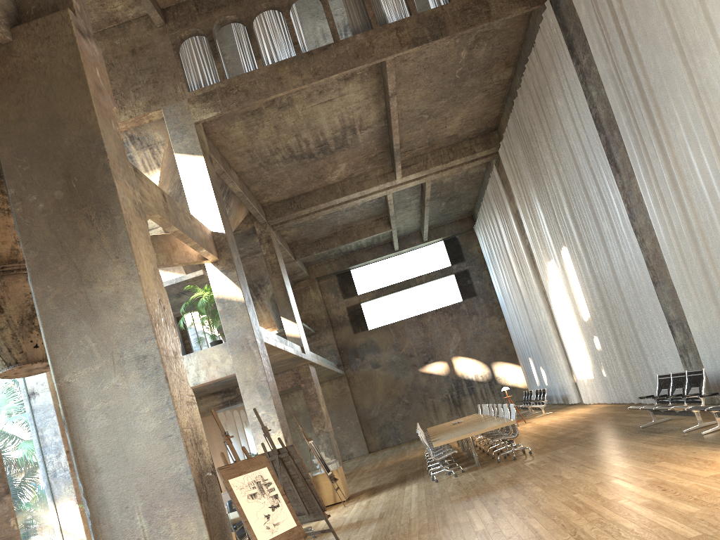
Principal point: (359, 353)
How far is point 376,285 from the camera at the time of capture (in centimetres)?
5874

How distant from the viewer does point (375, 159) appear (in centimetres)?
1963

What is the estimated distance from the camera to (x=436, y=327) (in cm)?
2936

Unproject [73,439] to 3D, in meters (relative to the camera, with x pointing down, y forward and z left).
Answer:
(0.83, 5.97, 2.77)

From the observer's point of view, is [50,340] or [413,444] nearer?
[50,340]

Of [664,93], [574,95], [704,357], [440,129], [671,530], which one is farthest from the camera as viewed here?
[440,129]

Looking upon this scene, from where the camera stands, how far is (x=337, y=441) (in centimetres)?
2903

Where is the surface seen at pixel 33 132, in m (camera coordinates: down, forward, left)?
(-2.24, 6.27, 3.32)

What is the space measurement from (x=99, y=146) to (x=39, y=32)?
142cm

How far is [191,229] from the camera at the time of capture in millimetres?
11685

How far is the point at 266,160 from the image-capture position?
17.5 metres

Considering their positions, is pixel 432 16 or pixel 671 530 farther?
pixel 432 16

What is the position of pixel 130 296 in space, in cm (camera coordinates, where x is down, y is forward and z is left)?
(-56, 603, 224)

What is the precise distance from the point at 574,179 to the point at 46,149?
458 inches

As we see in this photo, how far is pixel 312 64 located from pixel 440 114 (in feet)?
18.8

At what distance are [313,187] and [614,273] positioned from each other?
10.5 metres

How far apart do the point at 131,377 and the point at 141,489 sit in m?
1.08

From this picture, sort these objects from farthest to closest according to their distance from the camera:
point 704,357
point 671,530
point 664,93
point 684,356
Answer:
1. point 684,356
2. point 704,357
3. point 664,93
4. point 671,530

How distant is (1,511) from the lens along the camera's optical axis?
5.34 m

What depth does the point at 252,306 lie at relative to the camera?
44.5 feet

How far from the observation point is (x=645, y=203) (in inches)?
437

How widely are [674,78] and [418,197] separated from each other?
1578cm

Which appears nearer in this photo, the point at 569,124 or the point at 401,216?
the point at 569,124
